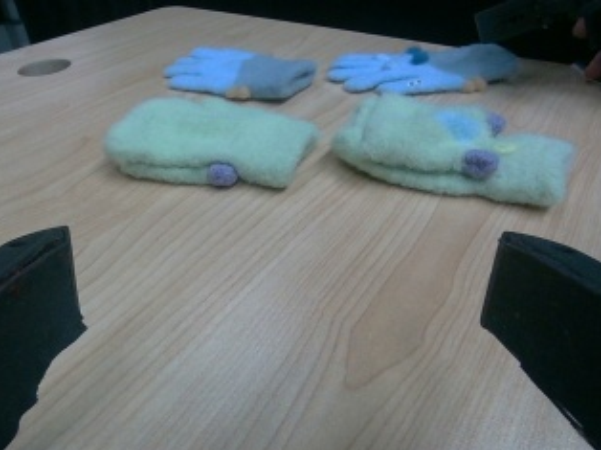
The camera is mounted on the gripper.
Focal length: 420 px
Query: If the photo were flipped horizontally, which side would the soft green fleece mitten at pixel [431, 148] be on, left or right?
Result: left
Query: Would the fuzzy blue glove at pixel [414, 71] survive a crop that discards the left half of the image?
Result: yes
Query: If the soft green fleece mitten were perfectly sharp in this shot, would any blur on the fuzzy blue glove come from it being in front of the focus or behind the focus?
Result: behind the focus
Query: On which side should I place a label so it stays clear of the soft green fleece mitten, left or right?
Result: left
